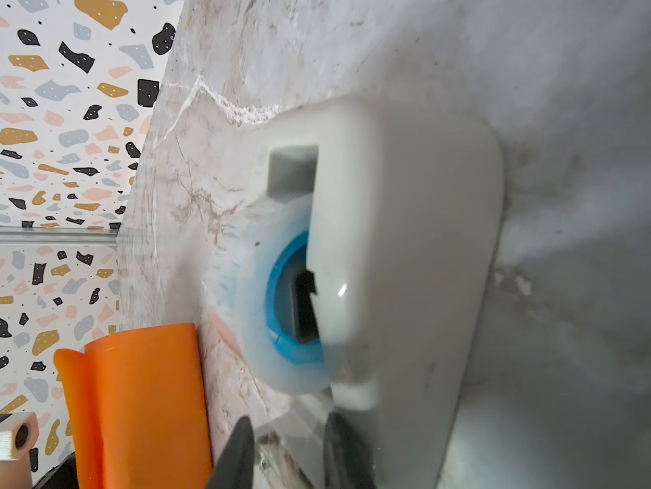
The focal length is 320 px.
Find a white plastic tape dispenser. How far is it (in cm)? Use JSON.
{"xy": [351, 260], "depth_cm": 6.8}
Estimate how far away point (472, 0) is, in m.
0.093
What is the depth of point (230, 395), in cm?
23.7
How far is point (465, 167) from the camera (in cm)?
7.7
